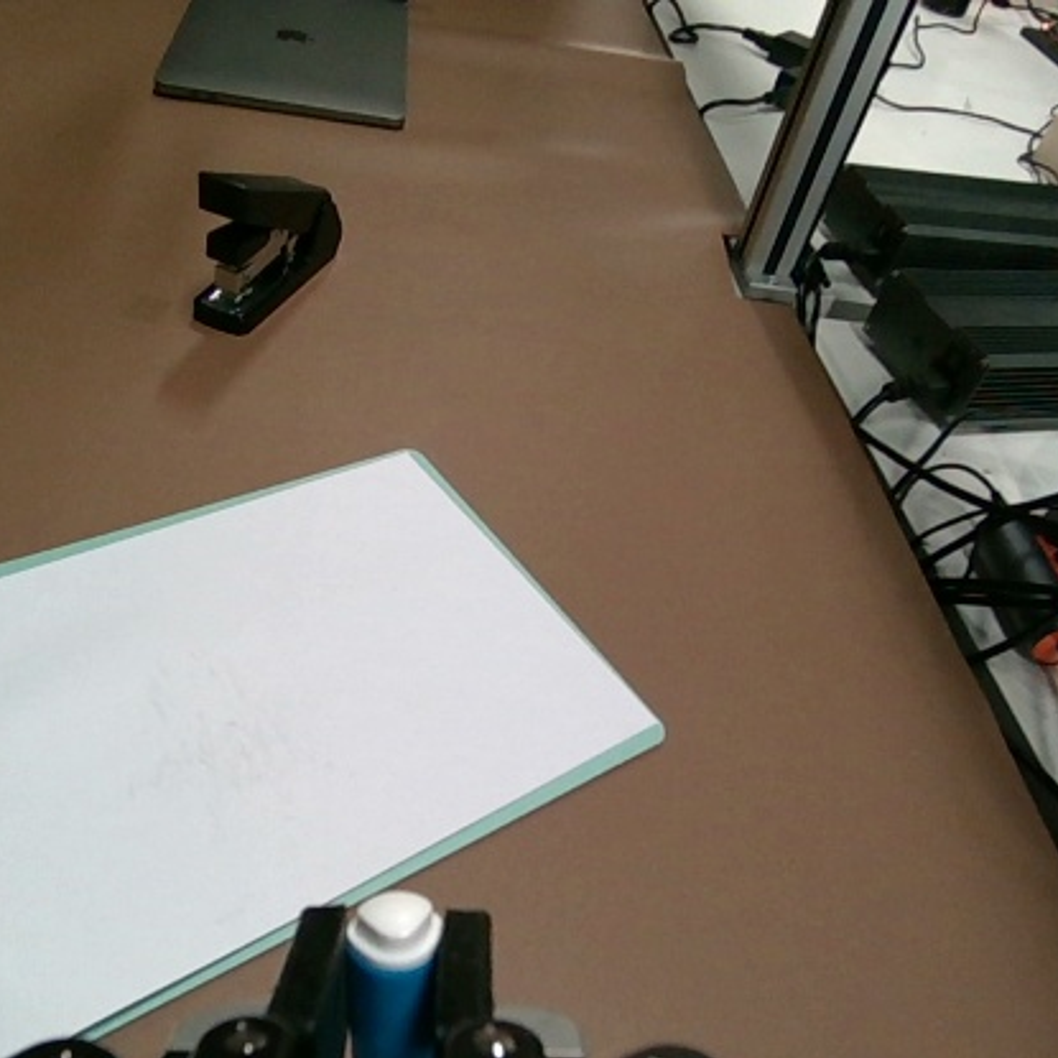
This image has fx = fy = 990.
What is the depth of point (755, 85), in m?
1.113
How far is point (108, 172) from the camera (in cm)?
71.8
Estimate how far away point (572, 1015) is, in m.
0.352
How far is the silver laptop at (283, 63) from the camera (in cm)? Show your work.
Actual size ≈ 22.9 cm
Endpoints: (161, 63), (406, 63)
Size in pixels = 406 − 161 = 245 px
Depth = focal length × actual size ÷ size in pixels = 990 × 22.9 ÷ 245 = 92.5 cm
